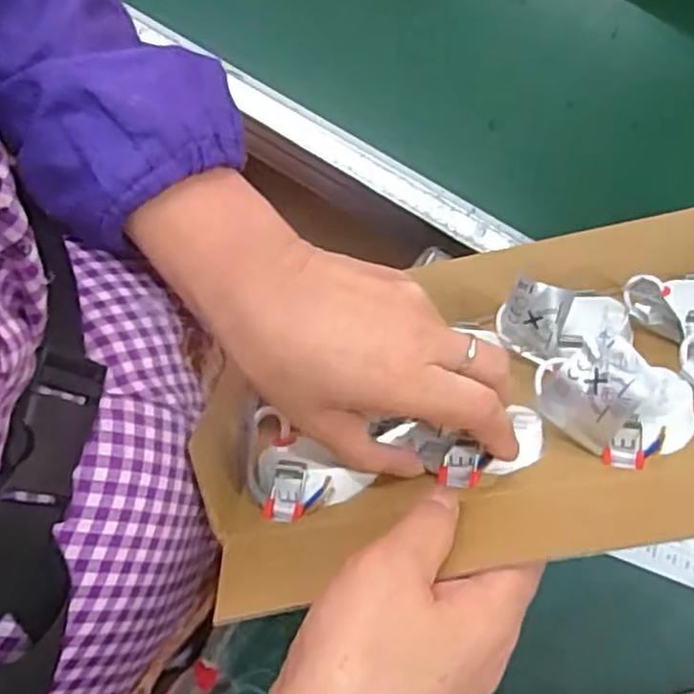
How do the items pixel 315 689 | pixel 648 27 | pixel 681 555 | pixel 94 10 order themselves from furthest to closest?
pixel 648 27
pixel 681 555
pixel 94 10
pixel 315 689

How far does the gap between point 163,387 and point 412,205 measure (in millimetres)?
254

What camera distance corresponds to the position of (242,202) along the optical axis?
31.6cm

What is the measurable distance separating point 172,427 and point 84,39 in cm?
16.0

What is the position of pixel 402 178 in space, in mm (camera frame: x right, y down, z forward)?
(41, -123, 507)

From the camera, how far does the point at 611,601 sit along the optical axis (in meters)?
0.436

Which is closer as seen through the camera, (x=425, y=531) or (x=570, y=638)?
(x=425, y=531)

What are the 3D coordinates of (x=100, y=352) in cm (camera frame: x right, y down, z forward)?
(-9.4, 0.0, 30.2)

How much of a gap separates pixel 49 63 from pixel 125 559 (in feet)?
0.628

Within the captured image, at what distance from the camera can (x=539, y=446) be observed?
0.347 m

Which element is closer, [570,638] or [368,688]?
[368,688]

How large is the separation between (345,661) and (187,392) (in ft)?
0.452

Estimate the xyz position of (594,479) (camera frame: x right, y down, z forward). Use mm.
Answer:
(113, 59, 320)

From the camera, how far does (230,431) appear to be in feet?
1.207

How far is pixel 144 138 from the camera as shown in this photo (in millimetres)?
290

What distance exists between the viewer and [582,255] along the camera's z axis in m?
0.463

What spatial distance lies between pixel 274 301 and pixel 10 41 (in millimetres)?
147

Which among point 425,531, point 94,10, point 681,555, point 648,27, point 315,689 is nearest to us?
point 315,689

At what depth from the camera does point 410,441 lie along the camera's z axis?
0.336m

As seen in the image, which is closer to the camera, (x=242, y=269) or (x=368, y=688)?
(x=368, y=688)

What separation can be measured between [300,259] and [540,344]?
165 millimetres

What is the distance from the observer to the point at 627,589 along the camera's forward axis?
43.6cm

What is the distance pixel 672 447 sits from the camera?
1.068ft
